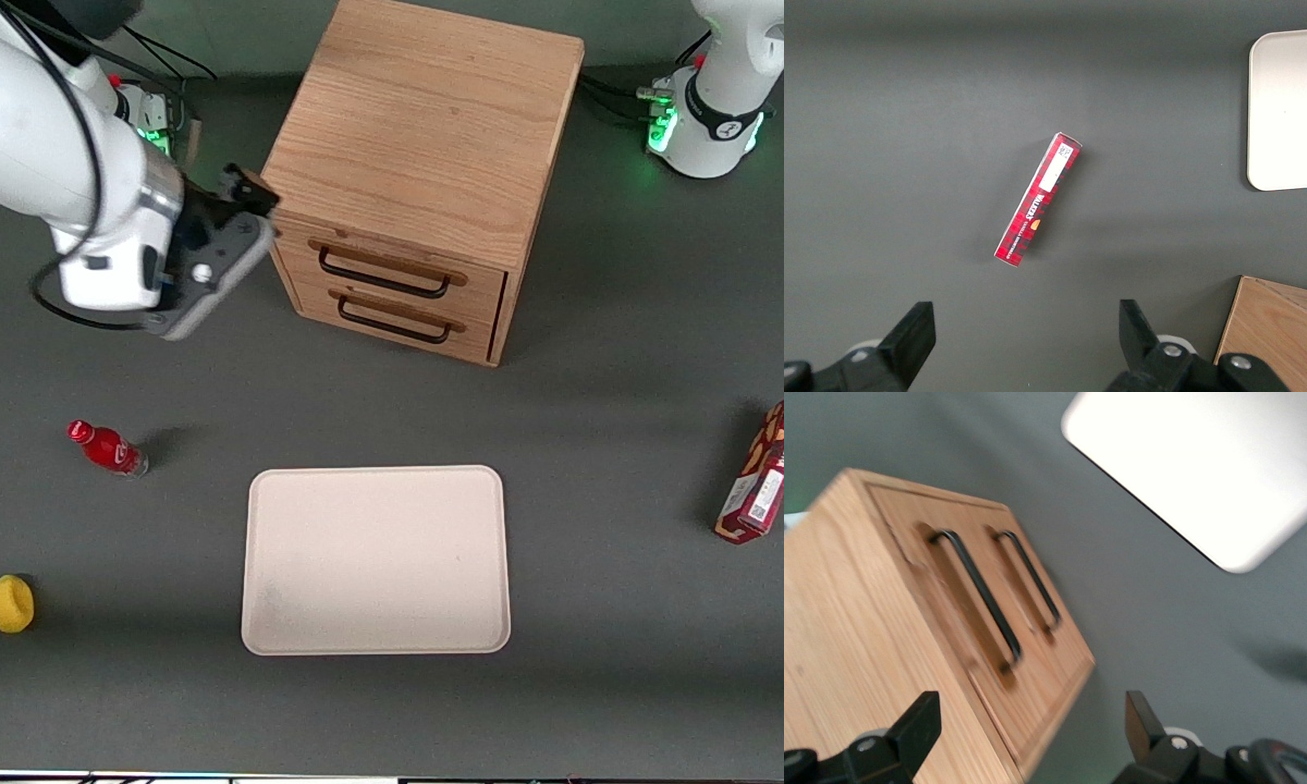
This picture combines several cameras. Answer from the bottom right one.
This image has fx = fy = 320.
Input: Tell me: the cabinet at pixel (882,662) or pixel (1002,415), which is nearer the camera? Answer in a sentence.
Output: Of the cabinet at pixel (882,662) and pixel (1002,415), the lower depth value goes to the cabinet at pixel (882,662).
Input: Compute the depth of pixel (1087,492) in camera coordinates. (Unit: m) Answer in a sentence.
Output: Pixel (1087,492) appears at a camera distance of 0.542 metres.
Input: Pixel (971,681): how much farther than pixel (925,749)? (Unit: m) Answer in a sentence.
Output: Behind pixel (925,749), at a greater camera distance, sits pixel (971,681), by 0.153 metres.
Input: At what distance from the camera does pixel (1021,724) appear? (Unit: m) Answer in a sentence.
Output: The distance between the lens and pixel (1021,724) is 0.309 metres.
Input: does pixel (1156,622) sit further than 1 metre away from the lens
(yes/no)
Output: no
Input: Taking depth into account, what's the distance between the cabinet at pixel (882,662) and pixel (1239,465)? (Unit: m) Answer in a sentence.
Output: The direct distance between the cabinet at pixel (882,662) and pixel (1239,465) works out to 0.531 metres.
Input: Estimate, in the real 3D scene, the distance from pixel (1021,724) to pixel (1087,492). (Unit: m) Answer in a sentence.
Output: The distance of pixel (1021,724) from pixel (1087,492) is about 0.391 metres.
